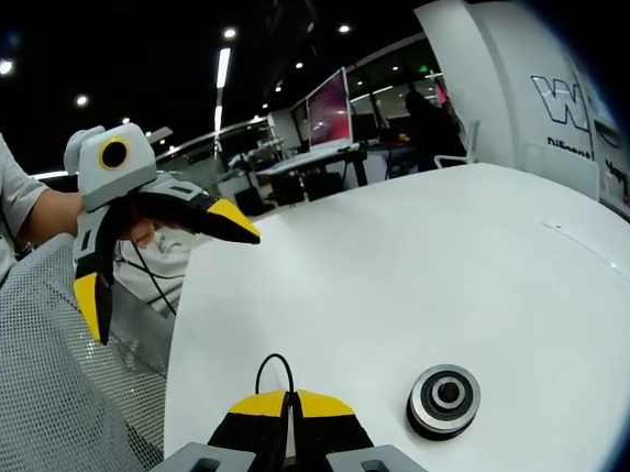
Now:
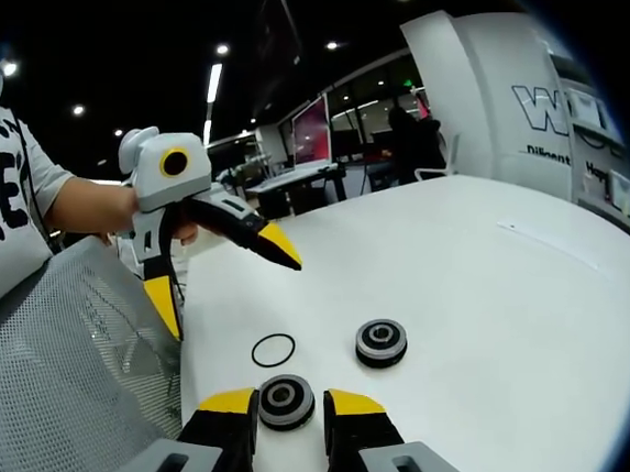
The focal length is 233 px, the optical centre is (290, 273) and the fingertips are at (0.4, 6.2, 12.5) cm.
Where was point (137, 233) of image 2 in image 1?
[79, 234]
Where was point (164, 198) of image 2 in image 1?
[107, 194]
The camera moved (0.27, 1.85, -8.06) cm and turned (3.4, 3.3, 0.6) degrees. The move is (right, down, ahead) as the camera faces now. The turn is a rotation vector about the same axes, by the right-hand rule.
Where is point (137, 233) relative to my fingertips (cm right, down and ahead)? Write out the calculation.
In image 1: (79, 234)
Lens distortion: too large to triangulate
Estimated depth ≈ 17.3 cm
Right of the camera ≈ -13.5 cm
Down from the camera ≈ -3.6 cm
Offset = (right, down, depth) − fingertips = (-13.5, -3.6, 17.3) − (0.4, 6.2, 12.5) = (-13.9, -9.8, 4.8) cm
If I closed now, would that point be between the fingertips? no
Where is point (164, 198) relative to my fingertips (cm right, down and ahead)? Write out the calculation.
In image 1: (107, 194)
Lens distortion: too large to triangulate
Estimated depth ≈ 18.7 cm
Right of the camera ≈ -11.8 cm
Down from the camera ≈ -7.0 cm
Offset = (right, down, depth) − fingertips = (-11.8, -7.0, 18.7) − (0.4, 6.2, 12.5) = (-12.2, -13.2, 6.2) cm
If I closed now, would that point be between the fingertips? no
